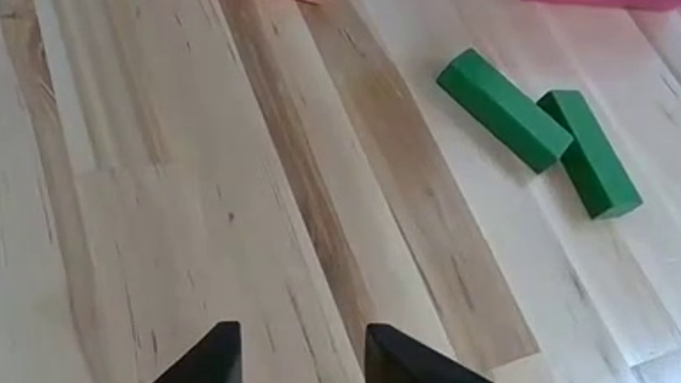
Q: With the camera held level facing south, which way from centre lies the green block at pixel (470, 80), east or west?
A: west
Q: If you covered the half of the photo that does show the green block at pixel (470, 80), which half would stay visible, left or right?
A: left
